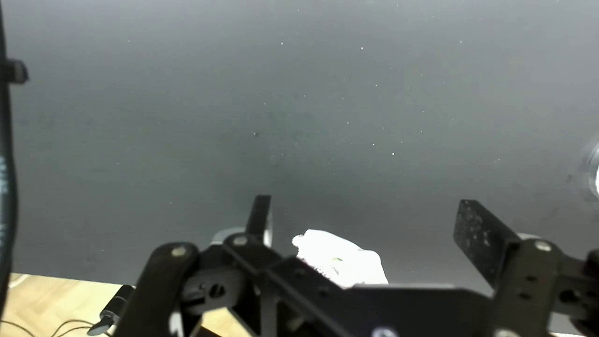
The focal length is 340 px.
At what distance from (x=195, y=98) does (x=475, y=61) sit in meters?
0.437

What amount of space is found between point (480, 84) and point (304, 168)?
30.4 cm

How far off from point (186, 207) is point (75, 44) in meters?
0.313

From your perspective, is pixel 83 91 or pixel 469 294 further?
pixel 83 91

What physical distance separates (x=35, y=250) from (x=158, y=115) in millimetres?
389

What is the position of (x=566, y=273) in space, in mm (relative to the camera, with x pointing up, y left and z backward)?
(-33, -85, -111)

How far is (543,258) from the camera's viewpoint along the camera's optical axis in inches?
4.27

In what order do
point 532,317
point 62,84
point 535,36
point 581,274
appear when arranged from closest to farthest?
1. point 532,317
2. point 581,274
3. point 535,36
4. point 62,84

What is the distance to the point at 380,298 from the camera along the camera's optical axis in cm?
9.2

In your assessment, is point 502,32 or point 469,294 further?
point 502,32

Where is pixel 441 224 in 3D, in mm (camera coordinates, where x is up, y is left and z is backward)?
(-96, -247, -608)

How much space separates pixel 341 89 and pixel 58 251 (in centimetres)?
62.1

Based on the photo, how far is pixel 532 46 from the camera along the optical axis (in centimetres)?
50.4

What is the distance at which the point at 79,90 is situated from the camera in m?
0.561

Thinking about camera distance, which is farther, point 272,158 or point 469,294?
point 272,158

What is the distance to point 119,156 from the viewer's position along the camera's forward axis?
59.6cm

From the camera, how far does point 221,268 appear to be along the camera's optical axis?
111 millimetres

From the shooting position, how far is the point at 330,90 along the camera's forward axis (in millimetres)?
539

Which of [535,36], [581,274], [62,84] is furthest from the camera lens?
[62,84]

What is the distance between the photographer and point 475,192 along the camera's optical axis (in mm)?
584

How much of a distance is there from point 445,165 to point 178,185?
459mm

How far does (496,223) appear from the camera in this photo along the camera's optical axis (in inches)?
5.18

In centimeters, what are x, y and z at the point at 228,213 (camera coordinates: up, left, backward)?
(-7.8, 13.3, -62.2)
